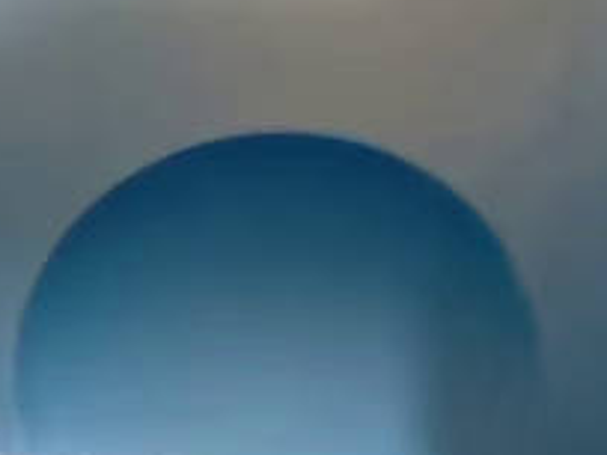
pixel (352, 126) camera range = 74 millimeters.
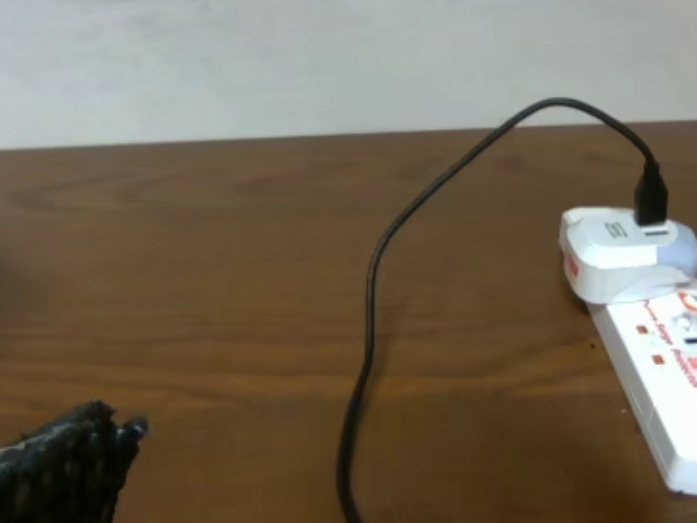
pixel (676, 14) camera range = 530 millimeters.
